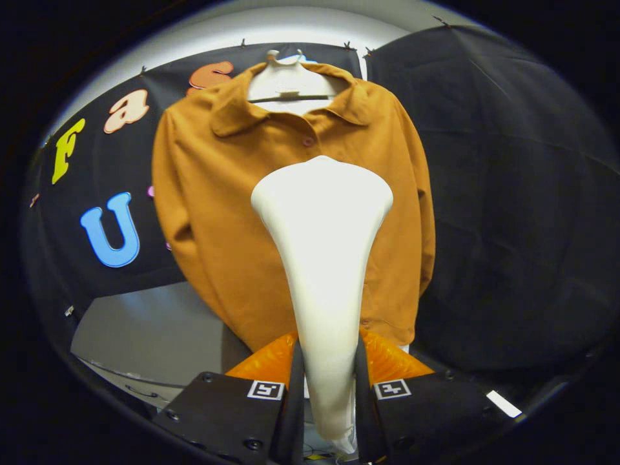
**Question:** quick check: the white steamer at pixel (324, 219) or the hanging brown shirt at pixel (211, 214) closer to cam?
**Answer:** white steamer

**Question:** Are the camera and point (492, 314) separated by more than 10 inches?
**Answer:** yes

**Question:** Does point (325, 345) appear deeper in the image than point (392, 152)?
**Answer:** no

**Question:** How far away does point (248, 219) sit from the point where this was shot (inches)? Number only.
**Answer:** 10.5

**Question:** Report the depth value at point (259, 274). [inches] Number only.
**Answer:** 11.2

